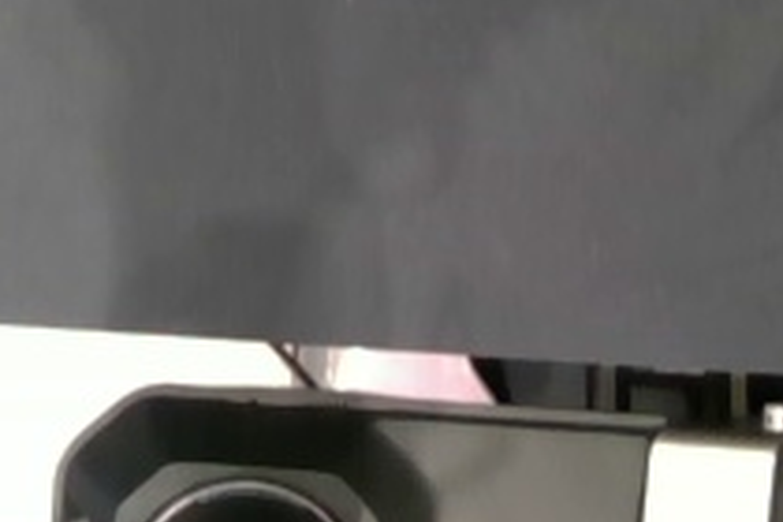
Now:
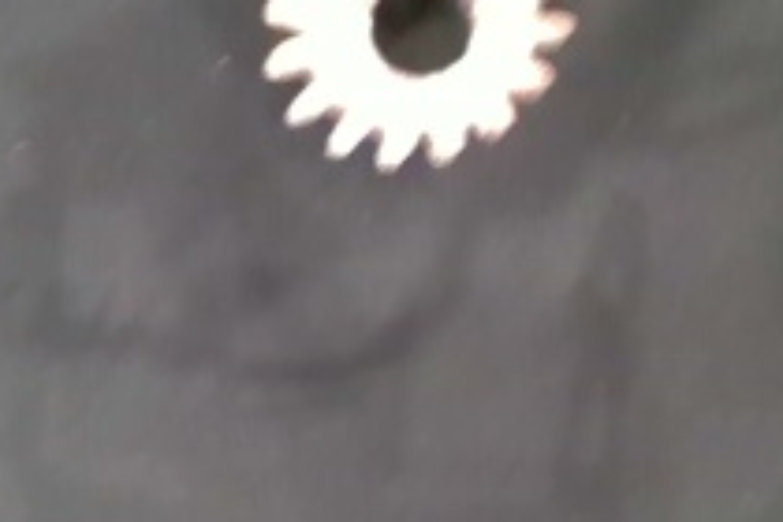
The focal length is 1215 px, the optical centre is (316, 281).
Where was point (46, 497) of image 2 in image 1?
[730, 177]
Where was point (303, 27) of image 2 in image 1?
out of view
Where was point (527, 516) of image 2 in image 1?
out of view
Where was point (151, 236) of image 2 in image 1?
out of view
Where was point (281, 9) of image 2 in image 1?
out of view
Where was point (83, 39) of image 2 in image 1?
out of view
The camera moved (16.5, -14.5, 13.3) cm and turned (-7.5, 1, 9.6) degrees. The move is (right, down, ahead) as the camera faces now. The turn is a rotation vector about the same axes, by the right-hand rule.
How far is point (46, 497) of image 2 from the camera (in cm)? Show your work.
In image 1: (730, 177)
Lens distortion: small
With the camera's turn undone = (730, 177) rotated by (7.5, -1, -9.6) degrees = (679, -52)
Disparity in x = 679 - 46 = 633 px
Pixels from centre = 679 - 316 = 363 px
Depth = (focal length · move right - pixels from centre · move ahead) / disparity = (1215 · 16.5 - 363 · 13.3) / 633 = (20047.5 - 4827.9) / 633 = 15219.6 / 633 = 24.0 cm
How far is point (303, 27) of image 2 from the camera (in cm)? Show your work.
In image 1: out of view, so can't triangulate
Estimated depth ≈ 16.0 cm
